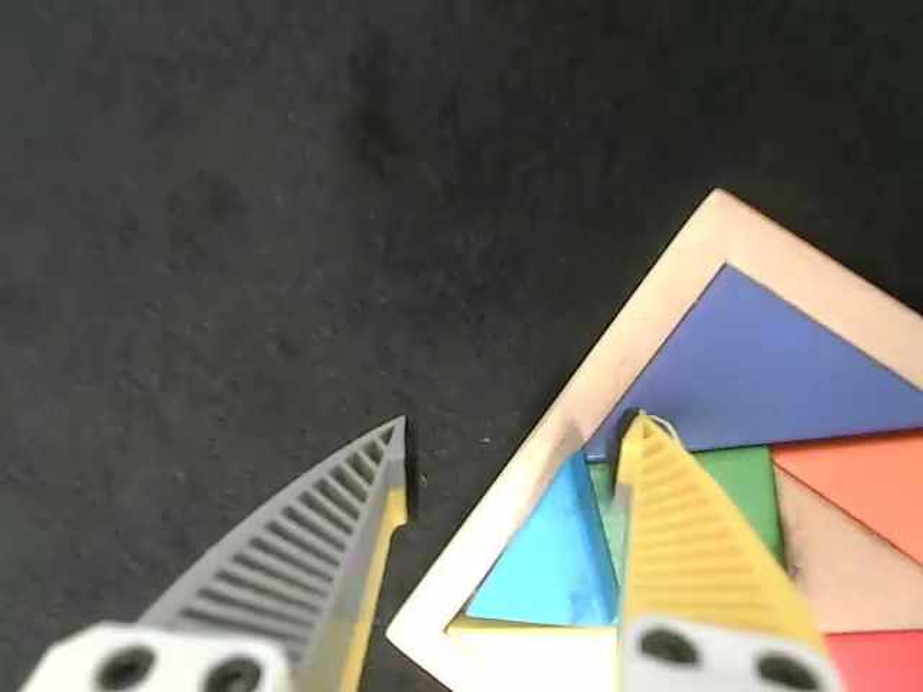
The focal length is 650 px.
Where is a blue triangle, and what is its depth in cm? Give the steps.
Pixel: (747, 371)
Edge pixels: (741, 274), (756, 444)
Apparent size = √((756 − 741)² + (444 − 274)²) = 171 px
Real size ≈ 3.3 cm
Distance from the camera = focal length × real size / apparent size = 650 × 3.3 / 171 = 12.5 cm
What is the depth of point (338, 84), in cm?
14.0
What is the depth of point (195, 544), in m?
0.169
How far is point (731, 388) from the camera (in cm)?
12.7
